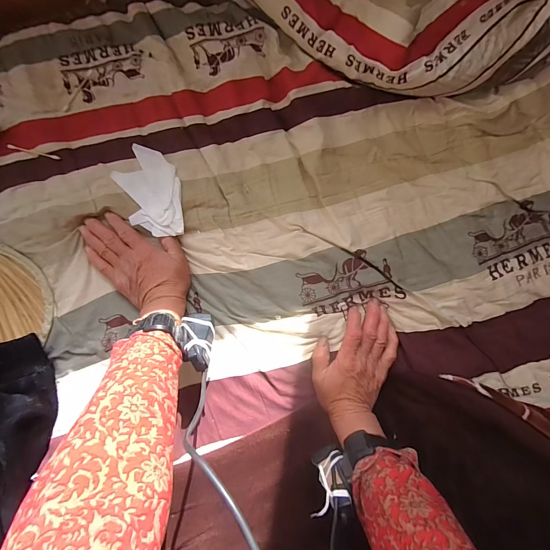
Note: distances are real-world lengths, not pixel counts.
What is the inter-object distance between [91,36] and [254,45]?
0.762 feet

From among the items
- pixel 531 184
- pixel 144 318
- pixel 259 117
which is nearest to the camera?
pixel 144 318

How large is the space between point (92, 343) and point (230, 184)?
0.30m

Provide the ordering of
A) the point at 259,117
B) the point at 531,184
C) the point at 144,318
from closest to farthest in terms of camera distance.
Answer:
the point at 144,318
the point at 259,117
the point at 531,184

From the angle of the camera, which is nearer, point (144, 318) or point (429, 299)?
point (144, 318)

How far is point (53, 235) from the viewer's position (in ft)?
1.38

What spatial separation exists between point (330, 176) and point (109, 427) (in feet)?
1.31

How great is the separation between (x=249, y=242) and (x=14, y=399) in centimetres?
37.9

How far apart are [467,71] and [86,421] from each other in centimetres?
60.0

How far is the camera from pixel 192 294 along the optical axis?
0.47 m

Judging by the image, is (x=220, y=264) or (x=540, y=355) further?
(x=540, y=355)

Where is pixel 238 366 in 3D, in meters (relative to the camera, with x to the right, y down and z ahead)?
(-0.056, 0.133, 0.461)

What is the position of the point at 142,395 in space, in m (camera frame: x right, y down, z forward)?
(-0.126, 0.112, 0.289)

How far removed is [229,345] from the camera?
1.504 feet

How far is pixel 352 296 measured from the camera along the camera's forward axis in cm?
47.2

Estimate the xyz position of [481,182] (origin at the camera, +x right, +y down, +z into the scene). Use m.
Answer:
(0.312, -0.142, 0.476)

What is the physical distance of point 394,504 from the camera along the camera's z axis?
1.061 feet

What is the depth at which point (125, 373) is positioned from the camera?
0.990ft

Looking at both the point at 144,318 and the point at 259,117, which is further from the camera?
the point at 259,117

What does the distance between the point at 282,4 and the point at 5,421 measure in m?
0.66

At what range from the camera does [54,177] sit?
16.39 inches

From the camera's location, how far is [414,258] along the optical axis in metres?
0.47

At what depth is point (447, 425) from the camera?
18.42 inches
